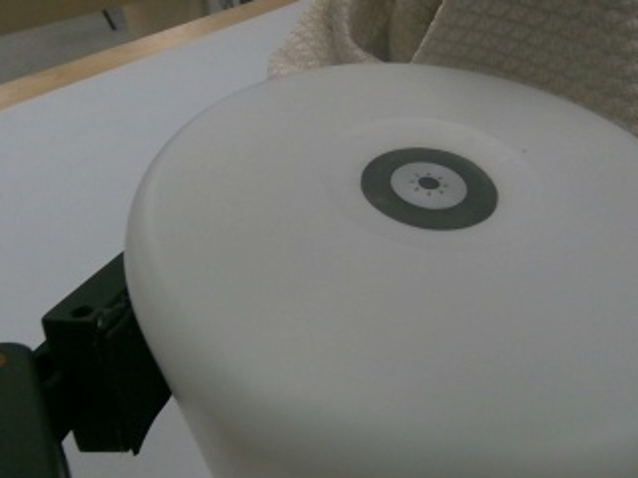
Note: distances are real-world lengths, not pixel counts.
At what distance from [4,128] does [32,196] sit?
8.6 cm

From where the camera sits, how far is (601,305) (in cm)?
5.3

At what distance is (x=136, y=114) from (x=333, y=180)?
11.27 inches

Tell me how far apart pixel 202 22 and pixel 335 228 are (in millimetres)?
493

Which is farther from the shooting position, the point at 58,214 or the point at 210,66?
the point at 210,66

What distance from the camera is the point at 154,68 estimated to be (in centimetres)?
36.6

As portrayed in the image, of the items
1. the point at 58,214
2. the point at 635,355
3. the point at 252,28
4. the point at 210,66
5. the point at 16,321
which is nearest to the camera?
the point at 635,355

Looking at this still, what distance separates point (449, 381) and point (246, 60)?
1.252 ft

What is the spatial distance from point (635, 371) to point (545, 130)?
47 millimetres

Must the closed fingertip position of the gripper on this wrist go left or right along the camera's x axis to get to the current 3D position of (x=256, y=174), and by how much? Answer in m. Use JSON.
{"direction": "left", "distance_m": 0.028}

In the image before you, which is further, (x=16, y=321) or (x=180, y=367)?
(x=16, y=321)

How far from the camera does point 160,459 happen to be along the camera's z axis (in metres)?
0.148

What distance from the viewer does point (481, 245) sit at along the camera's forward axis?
5.9 cm

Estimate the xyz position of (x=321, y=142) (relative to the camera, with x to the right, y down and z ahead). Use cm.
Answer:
(0.1, -1.7, 7.6)

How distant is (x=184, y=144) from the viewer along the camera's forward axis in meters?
0.077

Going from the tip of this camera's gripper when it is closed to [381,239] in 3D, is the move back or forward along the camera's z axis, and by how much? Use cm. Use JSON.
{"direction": "back", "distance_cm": 5.2}

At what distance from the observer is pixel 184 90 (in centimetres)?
33.9

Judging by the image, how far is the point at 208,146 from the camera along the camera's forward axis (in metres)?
0.076

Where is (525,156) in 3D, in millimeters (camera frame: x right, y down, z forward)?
(36, -14, 72)

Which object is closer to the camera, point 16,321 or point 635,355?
point 635,355

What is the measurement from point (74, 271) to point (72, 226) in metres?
0.034

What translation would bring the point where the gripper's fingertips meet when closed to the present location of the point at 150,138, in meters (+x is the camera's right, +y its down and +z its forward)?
(-0.128, -0.072, 0.177)

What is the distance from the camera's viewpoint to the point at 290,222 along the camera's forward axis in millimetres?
63

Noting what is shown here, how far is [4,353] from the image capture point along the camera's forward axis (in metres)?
0.070

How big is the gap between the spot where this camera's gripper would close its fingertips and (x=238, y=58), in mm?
330

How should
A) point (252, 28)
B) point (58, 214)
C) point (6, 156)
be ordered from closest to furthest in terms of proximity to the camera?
point (58, 214) < point (6, 156) < point (252, 28)

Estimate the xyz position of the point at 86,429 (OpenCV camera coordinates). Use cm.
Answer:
(-3.8, 3.1, 7.3)
